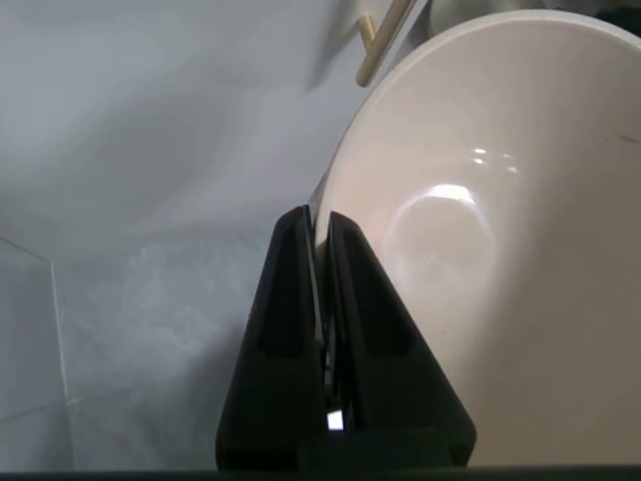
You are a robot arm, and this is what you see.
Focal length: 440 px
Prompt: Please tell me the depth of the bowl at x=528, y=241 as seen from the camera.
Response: 196 millimetres

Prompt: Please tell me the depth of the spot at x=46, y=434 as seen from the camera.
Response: 593 millimetres

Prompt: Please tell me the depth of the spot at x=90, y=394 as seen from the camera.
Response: 695 millimetres

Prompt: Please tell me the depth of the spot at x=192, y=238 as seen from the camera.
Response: 757 millimetres

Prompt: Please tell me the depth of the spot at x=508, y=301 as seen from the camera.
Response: 196 millimetres

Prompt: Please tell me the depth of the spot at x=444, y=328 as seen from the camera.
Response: 190 millimetres

